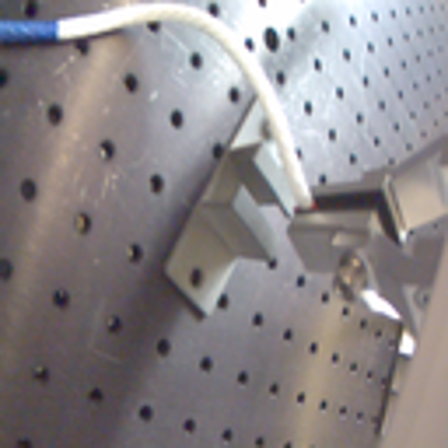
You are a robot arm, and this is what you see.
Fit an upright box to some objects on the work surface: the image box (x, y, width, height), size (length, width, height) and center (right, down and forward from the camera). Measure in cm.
1. gray metal bracket: [164, 144, 130, 171], [7.0, 3.0, 2.9], [0.7, -0.3, 16.5] cm

